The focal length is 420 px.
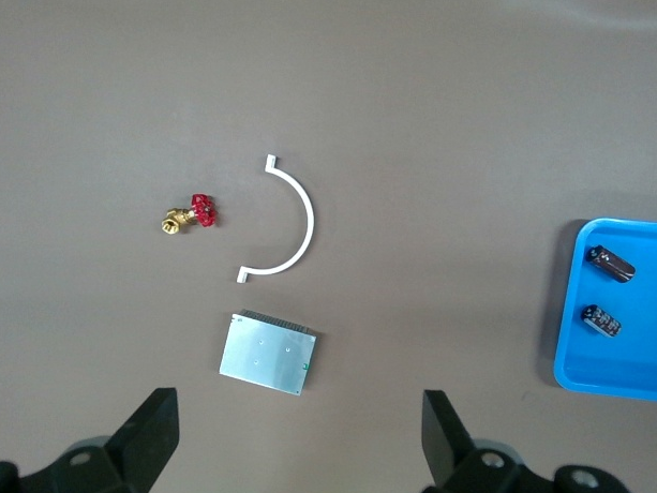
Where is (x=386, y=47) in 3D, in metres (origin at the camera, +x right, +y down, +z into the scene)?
(0.084, -0.290, 0.611)

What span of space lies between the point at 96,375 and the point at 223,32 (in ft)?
1.910

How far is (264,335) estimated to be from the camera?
62.3 cm

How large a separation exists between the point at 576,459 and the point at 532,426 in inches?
3.62

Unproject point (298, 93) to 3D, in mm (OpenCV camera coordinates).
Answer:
(-45, -227, 622)

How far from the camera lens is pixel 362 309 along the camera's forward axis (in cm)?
65.0

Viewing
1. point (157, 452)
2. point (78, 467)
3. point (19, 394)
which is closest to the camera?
point (78, 467)

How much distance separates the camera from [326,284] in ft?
2.128

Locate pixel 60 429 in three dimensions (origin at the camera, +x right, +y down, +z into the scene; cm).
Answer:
(-45.6, 31.1, 69.1)

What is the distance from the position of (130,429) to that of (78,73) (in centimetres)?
68.4

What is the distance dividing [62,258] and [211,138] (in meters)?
0.312

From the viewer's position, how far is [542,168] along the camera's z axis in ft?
2.029

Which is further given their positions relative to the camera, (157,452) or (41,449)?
(41,449)

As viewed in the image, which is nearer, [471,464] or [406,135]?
[471,464]

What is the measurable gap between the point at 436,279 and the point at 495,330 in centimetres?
12.4

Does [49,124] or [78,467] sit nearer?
[78,467]

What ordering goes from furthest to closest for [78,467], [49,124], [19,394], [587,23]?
[19,394]
[49,124]
[587,23]
[78,467]

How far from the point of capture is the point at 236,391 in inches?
26.45

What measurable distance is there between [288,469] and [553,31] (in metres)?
0.790

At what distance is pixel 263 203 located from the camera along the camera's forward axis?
2.101ft

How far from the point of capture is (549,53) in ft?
1.977

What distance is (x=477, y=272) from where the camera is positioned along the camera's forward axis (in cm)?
63.8

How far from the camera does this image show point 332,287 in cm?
64.9
